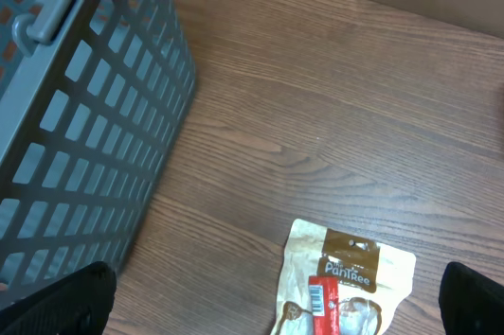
Prompt: Would you be wrong to say the grey slatted basket at (67, 159) is in neither the centre nor the right of the picture?
Response: no

Prompt: If an object at the centre and the grey slatted basket at (67, 159) were listed from right to left, would the grey slatted basket at (67, 159) be listed before or after the centre object?
Response: after

